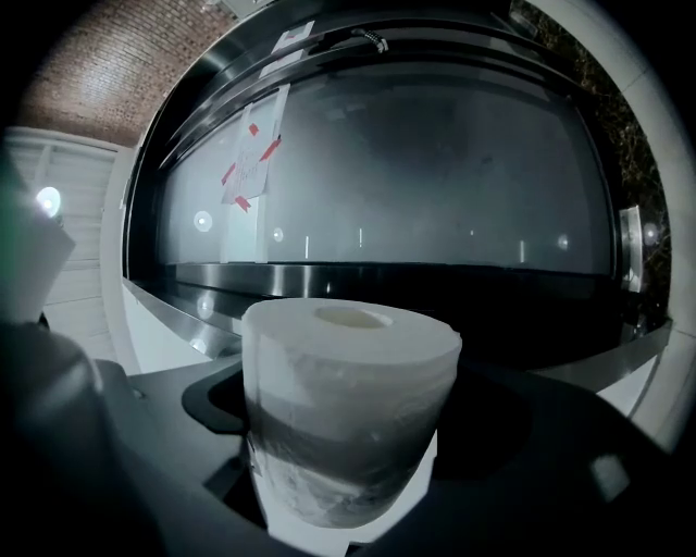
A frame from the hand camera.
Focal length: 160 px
how far away is the paper notice seen at [251, 163] from the camera in this shot
[1] 29 cm [2] 46 cm [3] 18 cm
2
Camera distance of point [460, 260]?
[1] 291 cm [2] 139 cm [3] 67 cm [4] 32 cm
4
Tell me the distance from the viewpoint to point [424, 190].
[1] 72 cm [2] 49 cm [3] 33 cm [4] 22 cm
3
